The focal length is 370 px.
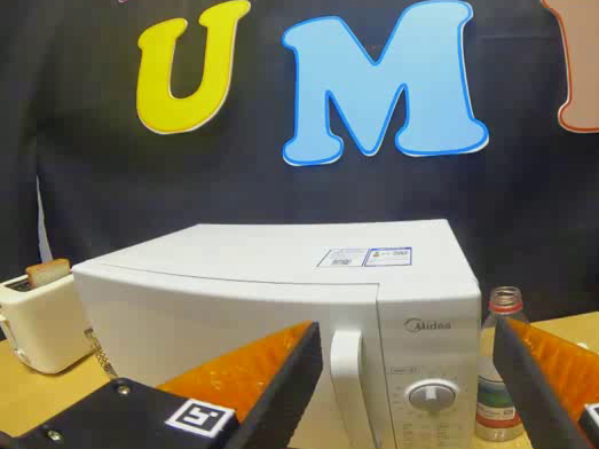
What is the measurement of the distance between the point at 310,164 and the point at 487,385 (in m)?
0.487

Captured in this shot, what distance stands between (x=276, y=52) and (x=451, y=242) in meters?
0.527

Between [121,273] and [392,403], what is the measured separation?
269 millimetres

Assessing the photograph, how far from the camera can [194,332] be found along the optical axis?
299 millimetres

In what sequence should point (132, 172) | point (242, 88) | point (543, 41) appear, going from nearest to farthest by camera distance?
point (543, 41) < point (242, 88) < point (132, 172)

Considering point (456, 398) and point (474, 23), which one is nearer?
point (456, 398)

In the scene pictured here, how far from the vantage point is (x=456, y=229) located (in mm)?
562

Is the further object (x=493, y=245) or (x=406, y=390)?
(x=493, y=245)

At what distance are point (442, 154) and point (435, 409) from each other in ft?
1.439

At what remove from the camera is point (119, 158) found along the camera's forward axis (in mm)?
811

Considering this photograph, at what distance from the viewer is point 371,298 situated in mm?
246

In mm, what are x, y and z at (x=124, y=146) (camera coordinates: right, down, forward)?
(-425, -187, 801)

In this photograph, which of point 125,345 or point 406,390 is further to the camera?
point 125,345

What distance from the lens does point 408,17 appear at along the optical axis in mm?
525

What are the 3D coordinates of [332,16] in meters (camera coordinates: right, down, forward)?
(0.036, -0.427, 0.585)

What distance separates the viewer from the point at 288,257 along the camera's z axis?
0.358 m

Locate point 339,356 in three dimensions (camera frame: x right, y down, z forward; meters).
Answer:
(0.021, 0.103, 0.241)

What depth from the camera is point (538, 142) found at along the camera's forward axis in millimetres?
484

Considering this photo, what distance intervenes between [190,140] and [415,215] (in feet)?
1.553

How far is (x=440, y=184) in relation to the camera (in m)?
0.559

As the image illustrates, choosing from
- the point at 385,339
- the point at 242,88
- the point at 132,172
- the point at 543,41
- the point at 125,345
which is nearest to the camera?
the point at 385,339

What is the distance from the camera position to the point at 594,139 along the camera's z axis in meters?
0.447

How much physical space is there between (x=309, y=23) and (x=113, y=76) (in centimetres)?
53.3
